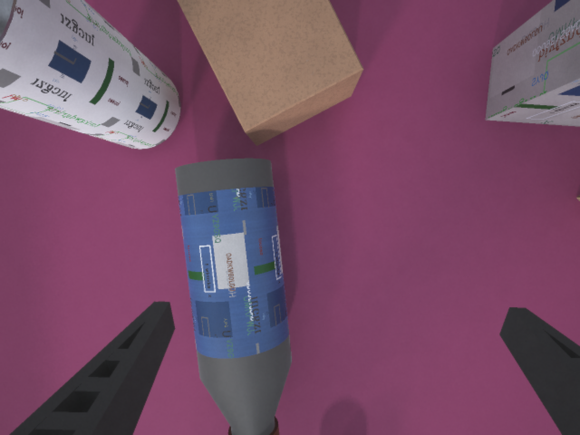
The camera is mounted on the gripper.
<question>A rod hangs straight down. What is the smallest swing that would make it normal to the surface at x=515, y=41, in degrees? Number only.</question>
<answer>90</answer>
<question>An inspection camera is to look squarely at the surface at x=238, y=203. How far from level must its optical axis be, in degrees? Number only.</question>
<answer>67</answer>
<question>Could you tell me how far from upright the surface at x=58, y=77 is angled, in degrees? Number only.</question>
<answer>0</answer>
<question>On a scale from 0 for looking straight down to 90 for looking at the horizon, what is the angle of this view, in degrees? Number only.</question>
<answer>4</answer>
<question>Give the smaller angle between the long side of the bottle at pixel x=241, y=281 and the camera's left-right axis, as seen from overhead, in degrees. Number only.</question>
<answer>84</answer>
